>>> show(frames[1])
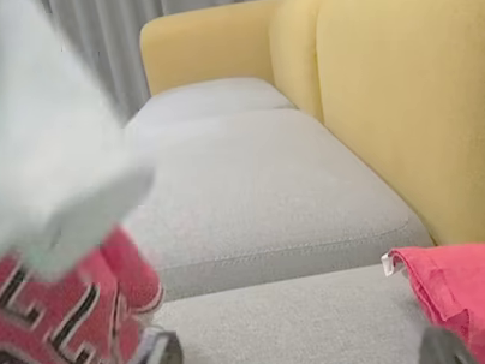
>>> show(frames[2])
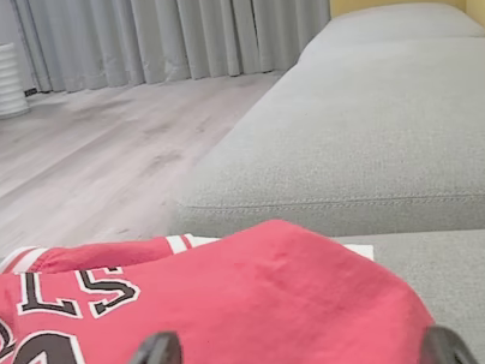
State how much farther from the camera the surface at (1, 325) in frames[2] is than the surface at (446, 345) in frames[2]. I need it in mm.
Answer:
182 millimetres.
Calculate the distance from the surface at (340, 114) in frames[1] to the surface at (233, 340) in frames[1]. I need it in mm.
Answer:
1076 millimetres.
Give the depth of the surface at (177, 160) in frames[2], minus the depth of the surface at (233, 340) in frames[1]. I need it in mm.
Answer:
1780 millimetres.
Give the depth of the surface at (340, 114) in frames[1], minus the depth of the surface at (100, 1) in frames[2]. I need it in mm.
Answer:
-2508 millimetres.
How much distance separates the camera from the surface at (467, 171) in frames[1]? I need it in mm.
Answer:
665 millimetres.
